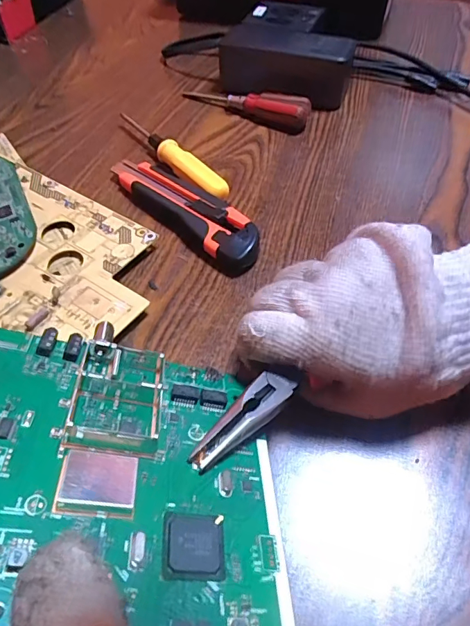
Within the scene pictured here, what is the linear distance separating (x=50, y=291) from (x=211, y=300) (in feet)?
0.338

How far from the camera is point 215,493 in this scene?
183 millimetres

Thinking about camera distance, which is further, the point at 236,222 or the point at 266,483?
the point at 236,222

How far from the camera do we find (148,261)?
12.73 inches

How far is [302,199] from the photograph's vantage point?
368 millimetres

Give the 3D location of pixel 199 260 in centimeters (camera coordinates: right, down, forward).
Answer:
(-2.5, -3.7, 32.3)

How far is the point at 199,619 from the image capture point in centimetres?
14.7

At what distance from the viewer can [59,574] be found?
12.6cm

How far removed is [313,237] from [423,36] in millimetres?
414

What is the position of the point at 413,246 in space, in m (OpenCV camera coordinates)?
(0.082, -0.031, 0.209)

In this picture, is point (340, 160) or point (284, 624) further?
point (340, 160)

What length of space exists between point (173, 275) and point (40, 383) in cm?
13.9

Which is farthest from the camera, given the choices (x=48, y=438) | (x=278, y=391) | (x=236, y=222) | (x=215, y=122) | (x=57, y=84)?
(x=57, y=84)

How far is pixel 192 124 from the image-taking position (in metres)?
0.446

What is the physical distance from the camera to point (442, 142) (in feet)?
1.376

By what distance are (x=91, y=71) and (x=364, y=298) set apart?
1.542ft

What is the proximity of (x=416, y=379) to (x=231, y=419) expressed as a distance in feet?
0.280

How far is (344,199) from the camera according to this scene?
36.5cm

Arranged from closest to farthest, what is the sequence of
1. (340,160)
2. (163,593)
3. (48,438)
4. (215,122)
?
(163,593) → (48,438) → (340,160) → (215,122)

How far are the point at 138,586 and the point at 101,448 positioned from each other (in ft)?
0.174

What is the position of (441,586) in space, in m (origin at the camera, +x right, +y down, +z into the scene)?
(0.089, 0.118, 0.196)

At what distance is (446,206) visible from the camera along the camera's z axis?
1.159 ft
